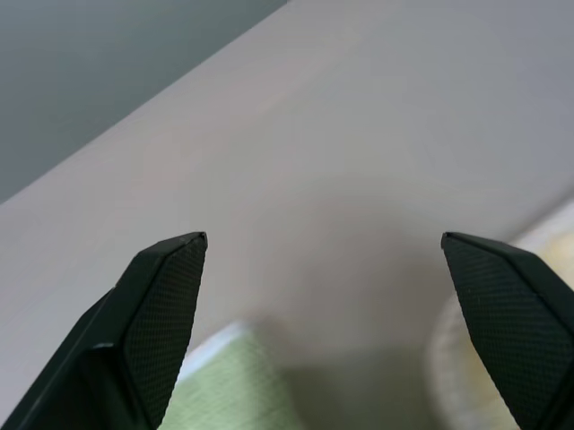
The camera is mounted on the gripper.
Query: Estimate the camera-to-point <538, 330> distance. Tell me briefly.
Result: Point <538, 330> lies at roughly 6.5 centimetres from the camera.
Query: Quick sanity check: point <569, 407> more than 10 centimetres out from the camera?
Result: No.
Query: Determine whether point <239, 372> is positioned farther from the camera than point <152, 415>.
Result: Yes.
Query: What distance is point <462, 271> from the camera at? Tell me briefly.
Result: The camera sees point <462, 271> at a depth of 9.4 centimetres.
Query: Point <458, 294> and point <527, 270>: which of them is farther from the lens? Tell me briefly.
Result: From the camera's viewpoint, the farther of point <458, 294> and point <527, 270> is point <458, 294>.
